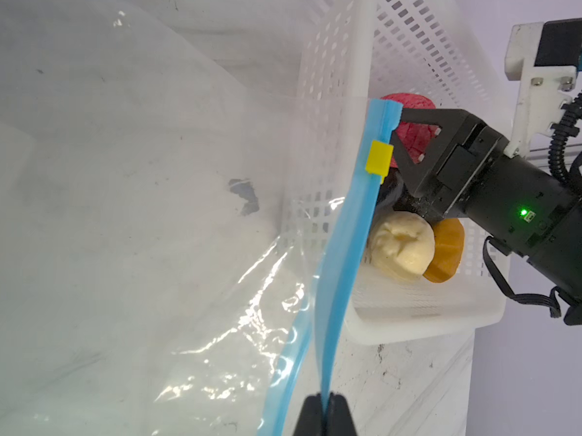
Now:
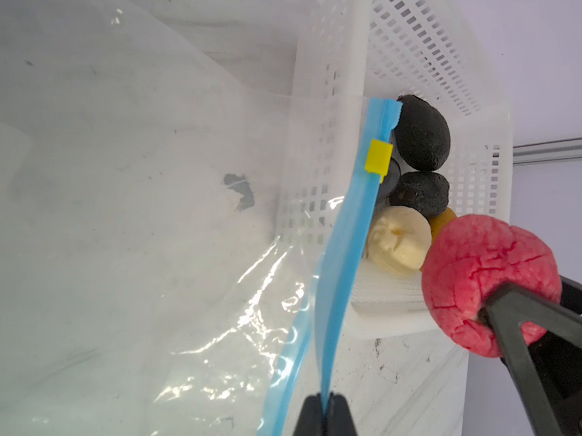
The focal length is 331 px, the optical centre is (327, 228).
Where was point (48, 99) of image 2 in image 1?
[56, 104]
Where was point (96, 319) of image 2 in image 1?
[100, 321]
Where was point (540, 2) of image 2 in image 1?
[544, 8]
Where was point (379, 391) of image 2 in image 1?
[381, 396]
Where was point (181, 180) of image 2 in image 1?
[185, 184]
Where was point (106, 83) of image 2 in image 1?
[113, 89]
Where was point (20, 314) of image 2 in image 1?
[26, 315]
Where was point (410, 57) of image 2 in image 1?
[414, 63]
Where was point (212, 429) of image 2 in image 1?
[214, 433]
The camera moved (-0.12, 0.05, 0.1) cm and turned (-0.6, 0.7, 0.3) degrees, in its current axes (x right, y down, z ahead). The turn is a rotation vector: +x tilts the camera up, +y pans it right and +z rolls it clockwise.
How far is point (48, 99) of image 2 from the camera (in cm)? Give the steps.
Match in image 1: (56, 104)
Lens distortion: small, but non-square pixels can throw off triangulation
Depth by eye: about 17.0 cm
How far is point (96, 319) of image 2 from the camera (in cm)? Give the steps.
Match in image 1: (100, 321)
Lens distortion: small, but non-square pixels can throw off triangulation
Depth by eye: about 18.8 cm
